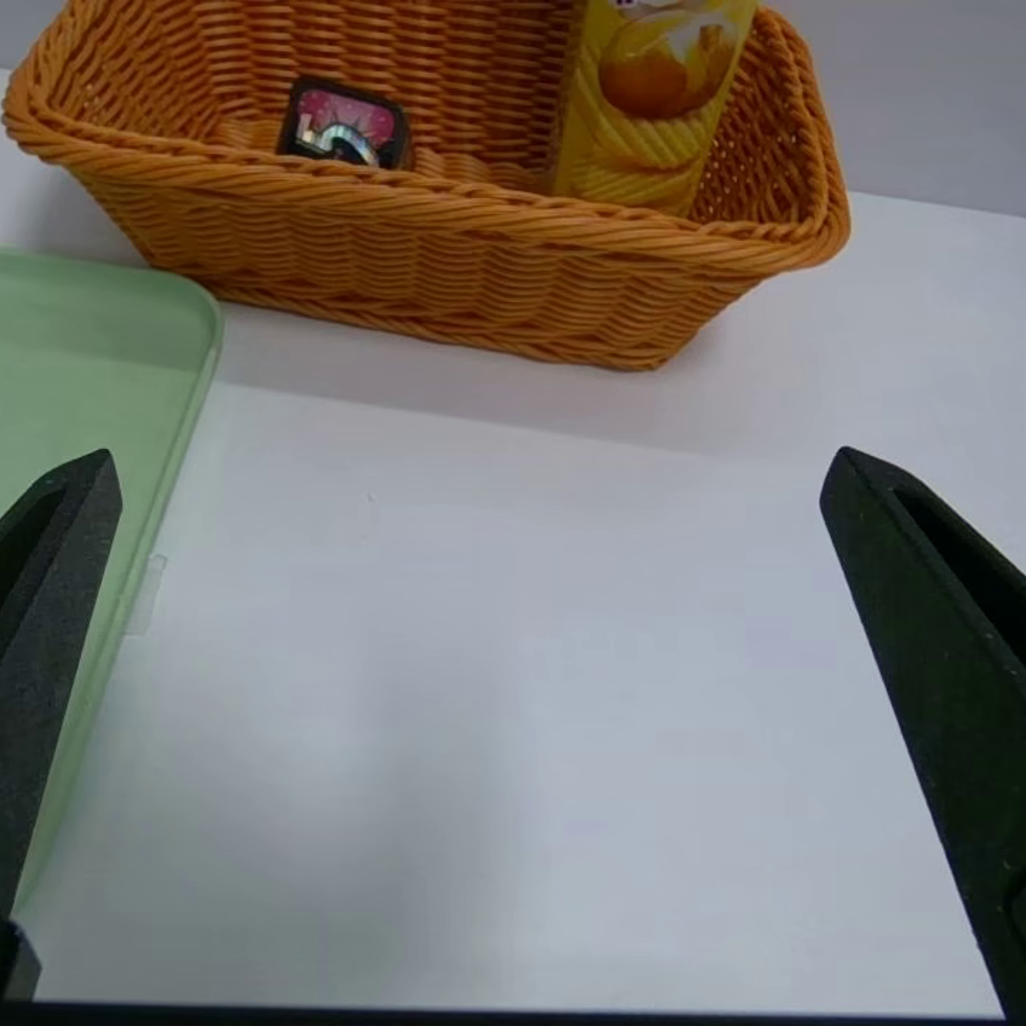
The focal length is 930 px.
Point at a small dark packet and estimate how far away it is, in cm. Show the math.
Position in the image: (342, 123)
Opposite edges: (287, 114), (408, 132)
Size in pixels = √((408 - 287)² + (132 - 114)²) = 122 px
Physical size ≈ 4.3 cm
Distance = focal length × physical size / size in pixels = 930 × 4.3 / 122 = 32.8 cm
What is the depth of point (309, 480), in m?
0.33
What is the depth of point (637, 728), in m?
0.28
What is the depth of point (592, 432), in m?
0.36
